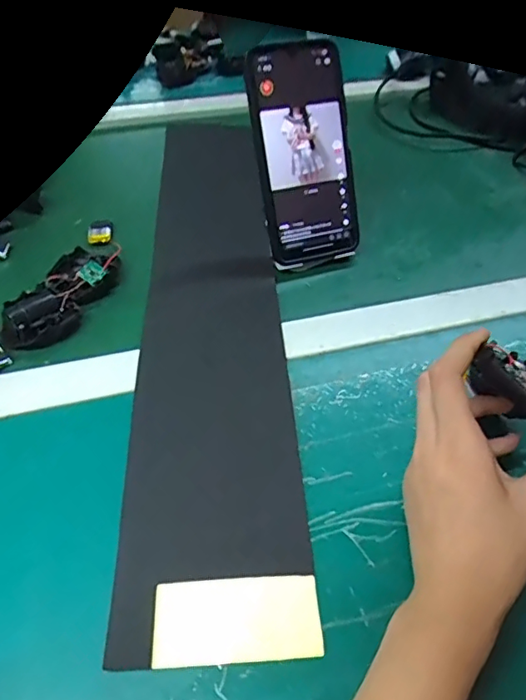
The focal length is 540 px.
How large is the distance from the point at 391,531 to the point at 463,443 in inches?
3.19

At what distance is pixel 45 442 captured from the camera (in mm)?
348

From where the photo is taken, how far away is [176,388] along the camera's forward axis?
37.3cm

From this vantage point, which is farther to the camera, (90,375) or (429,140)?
(429,140)

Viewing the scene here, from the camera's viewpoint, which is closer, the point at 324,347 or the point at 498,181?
the point at 324,347

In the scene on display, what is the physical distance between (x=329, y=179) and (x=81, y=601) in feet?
1.198

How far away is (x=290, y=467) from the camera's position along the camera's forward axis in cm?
33.8

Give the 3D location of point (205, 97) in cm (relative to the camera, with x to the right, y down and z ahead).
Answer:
(-7.5, -33.4, 70.7)

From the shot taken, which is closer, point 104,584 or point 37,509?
point 104,584

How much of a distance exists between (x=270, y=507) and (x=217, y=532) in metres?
0.035

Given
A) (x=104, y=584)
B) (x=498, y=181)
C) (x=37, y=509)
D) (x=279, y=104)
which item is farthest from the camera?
(x=498, y=181)

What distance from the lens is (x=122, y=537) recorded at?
11.99 inches

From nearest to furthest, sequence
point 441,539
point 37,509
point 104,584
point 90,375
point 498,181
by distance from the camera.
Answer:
point 441,539 → point 104,584 → point 37,509 → point 90,375 → point 498,181

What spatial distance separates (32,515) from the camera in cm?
31.7

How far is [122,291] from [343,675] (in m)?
0.327

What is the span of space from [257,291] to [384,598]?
24.8 cm

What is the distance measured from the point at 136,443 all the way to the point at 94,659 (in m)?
0.121

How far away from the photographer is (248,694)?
10.19 inches

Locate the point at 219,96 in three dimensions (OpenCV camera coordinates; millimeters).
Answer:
(-57, -329, 694)

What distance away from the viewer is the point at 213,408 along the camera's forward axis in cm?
36.0

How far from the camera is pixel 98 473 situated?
0.330 m

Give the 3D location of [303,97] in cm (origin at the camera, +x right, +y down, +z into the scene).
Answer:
(3.3, -20.6, 43.8)

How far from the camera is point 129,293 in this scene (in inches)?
17.88
